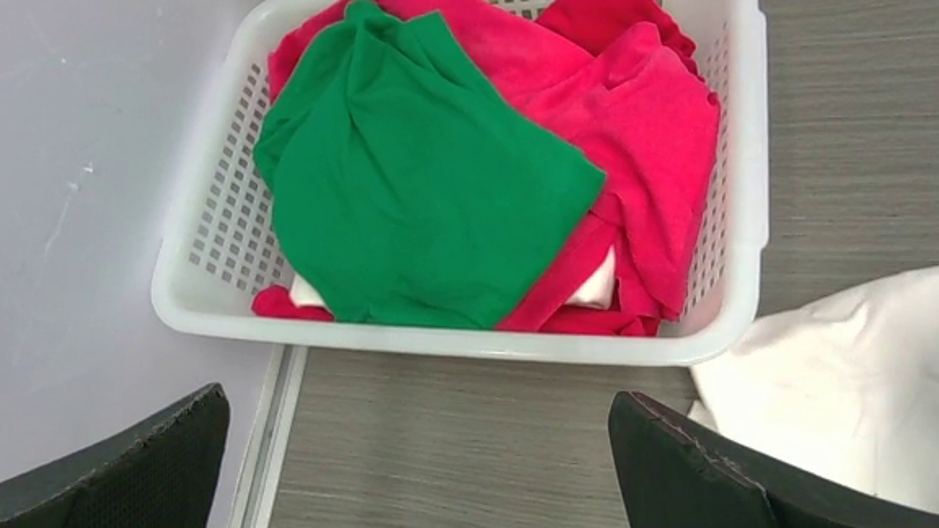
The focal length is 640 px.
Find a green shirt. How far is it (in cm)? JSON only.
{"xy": [427, 202], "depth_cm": 36.2}
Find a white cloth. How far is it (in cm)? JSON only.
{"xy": [840, 385], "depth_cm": 32.8}
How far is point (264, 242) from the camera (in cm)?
47.3
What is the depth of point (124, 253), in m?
0.385
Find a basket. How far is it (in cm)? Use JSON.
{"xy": [220, 251], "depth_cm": 43.9}
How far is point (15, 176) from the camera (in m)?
0.316
